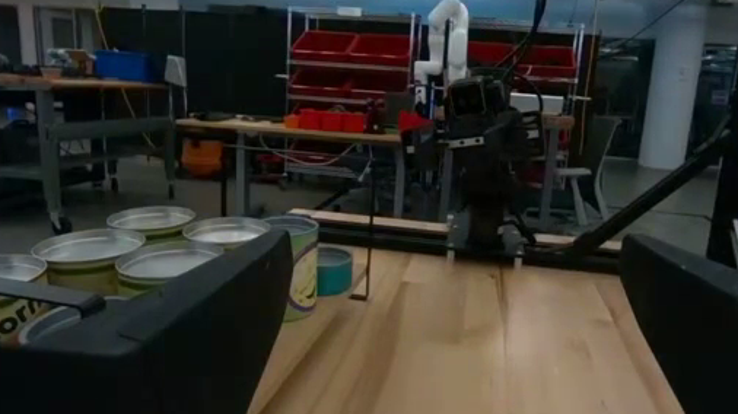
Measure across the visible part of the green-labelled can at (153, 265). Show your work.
Actual size ≈ 6.3 cm
Edge pixels: (119, 280), (205, 243)
Apparent size = √((205 - 119)² + (280 - 243)²) = 94 px
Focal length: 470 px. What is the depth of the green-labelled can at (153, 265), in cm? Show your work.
Distance from the camera = focal length · actual size / apparent size = 470 · 6.3 / 94 = 31.5 cm
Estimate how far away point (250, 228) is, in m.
0.397
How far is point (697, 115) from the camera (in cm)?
532.0
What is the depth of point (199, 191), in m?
4.011
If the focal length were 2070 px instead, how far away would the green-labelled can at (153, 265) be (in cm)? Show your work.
Distance from the camera = focal length · actual size / apparent size = 2070 · 6.3 / 94 = 138.7 cm
